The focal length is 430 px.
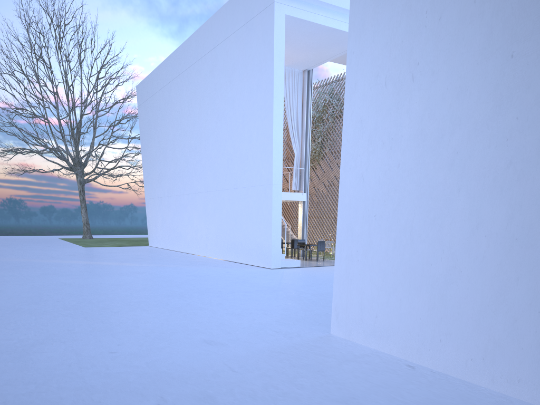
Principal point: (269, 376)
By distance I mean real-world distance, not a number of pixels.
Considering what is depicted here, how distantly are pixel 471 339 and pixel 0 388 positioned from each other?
2.46 m

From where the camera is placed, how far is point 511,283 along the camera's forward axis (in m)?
2.09

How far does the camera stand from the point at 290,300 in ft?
15.6

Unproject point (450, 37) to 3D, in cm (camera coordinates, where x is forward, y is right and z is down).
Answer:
(215, 89, -168)

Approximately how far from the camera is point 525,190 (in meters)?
1.96

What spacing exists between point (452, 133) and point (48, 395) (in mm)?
2422

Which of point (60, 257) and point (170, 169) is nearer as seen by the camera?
point (60, 257)

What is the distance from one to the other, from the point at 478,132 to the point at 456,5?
62 cm

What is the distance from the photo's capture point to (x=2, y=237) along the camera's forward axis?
1876cm

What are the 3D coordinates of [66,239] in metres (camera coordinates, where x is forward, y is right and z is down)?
(17.89, -8.38, -5.68)

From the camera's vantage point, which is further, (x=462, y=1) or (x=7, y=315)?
(x=7, y=315)

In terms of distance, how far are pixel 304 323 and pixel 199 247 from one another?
7421 millimetres

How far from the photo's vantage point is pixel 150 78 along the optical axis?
37.1ft

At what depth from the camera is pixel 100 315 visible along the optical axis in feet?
12.9

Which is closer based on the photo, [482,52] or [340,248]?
[482,52]

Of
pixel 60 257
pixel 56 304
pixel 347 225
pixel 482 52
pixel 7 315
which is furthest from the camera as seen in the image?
pixel 60 257

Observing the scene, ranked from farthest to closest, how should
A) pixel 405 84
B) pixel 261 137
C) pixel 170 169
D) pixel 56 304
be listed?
pixel 170 169 → pixel 261 137 → pixel 56 304 → pixel 405 84

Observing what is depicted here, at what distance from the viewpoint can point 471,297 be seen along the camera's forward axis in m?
2.28

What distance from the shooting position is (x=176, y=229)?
11.5 m

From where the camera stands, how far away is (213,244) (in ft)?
31.6

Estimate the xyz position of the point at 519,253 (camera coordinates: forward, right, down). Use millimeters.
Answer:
(2031, 1166, -576)

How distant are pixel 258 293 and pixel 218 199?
16.0 ft

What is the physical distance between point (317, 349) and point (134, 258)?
7.72 metres
